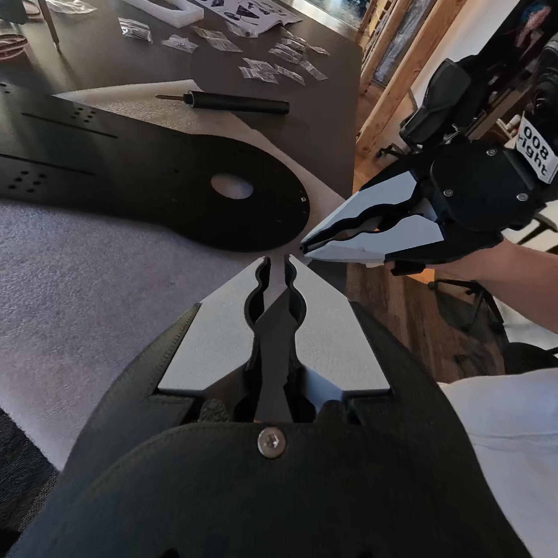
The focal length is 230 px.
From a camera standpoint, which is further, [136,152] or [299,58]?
[299,58]

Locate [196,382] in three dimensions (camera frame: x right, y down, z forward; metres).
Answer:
(-0.023, 0.029, 0.066)

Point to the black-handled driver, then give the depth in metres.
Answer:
[235,103], 0.301 metres

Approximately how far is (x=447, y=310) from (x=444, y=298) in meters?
0.110

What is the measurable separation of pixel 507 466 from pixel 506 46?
538.5 cm

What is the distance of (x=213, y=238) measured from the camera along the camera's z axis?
18.4 centimetres

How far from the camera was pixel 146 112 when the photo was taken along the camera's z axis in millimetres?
248

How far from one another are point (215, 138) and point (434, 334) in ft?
6.165

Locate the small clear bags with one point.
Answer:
[259,69]

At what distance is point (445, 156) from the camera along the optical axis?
0.178 meters

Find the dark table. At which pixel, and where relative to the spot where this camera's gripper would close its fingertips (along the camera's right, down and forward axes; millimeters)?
(317,106), offset (69, -297, 269)

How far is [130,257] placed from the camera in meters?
0.160

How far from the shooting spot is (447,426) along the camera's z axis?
56 millimetres

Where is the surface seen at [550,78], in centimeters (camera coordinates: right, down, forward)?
(12.7, -9.4, 10.9)

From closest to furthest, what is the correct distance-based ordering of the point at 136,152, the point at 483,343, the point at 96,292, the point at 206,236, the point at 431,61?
1. the point at 96,292
2. the point at 206,236
3. the point at 136,152
4. the point at 483,343
5. the point at 431,61

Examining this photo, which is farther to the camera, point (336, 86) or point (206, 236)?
point (336, 86)

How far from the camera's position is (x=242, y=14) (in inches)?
21.93

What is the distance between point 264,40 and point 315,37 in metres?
0.289

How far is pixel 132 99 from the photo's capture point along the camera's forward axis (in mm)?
251

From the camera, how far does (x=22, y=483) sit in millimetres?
740
